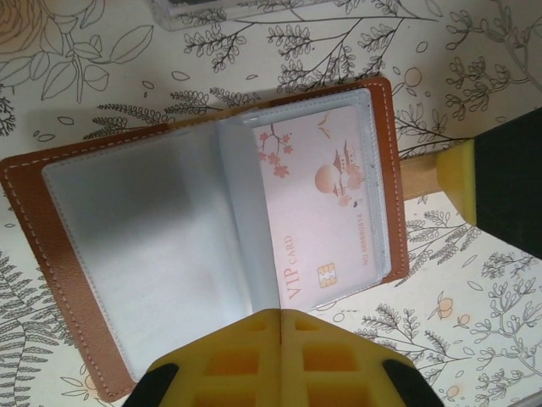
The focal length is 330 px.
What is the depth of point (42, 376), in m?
0.152
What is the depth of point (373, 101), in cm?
15.2
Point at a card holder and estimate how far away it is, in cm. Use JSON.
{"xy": [147, 226], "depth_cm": 13.3}
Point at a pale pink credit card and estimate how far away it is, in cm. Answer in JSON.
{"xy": [311, 160], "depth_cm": 14.3}
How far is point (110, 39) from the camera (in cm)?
12.5
